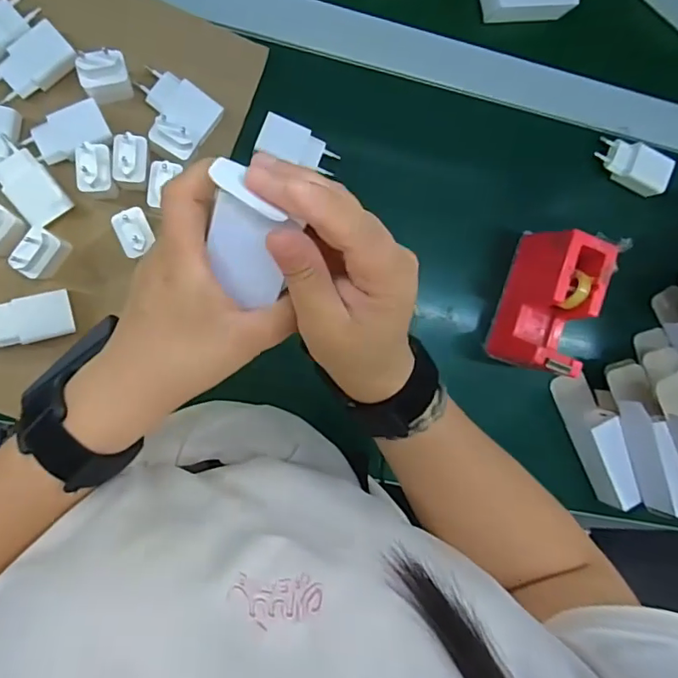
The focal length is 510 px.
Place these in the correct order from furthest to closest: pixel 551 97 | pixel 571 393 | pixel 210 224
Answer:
pixel 551 97 > pixel 571 393 > pixel 210 224

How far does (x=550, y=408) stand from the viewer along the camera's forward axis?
58.7 cm

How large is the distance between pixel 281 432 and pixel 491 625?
21.1 cm

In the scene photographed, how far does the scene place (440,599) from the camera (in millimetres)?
209

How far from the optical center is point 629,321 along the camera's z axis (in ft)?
2.002

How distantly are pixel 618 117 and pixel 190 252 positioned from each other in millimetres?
635

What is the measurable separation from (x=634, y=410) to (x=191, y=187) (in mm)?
495

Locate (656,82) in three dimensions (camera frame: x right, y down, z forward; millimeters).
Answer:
(409, -340, 692)

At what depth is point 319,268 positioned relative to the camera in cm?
23.3

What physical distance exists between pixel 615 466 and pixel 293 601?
45.2 centimetres

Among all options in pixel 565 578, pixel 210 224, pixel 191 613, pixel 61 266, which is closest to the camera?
pixel 191 613

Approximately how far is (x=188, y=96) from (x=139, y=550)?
0.373m

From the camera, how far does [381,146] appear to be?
77.3 centimetres

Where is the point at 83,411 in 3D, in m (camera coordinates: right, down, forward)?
(-0.124, 0.034, 0.239)

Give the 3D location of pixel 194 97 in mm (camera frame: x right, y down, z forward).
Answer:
(-131, -218, 423)

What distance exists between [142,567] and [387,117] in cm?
70.8

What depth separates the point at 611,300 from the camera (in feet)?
2.043

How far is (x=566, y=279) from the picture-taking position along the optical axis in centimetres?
48.7

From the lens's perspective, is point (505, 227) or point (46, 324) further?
point (505, 227)

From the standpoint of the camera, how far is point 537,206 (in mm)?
687

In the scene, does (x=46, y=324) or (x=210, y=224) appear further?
(x=46, y=324)

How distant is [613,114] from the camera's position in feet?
2.141

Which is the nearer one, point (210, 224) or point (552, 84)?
point (210, 224)
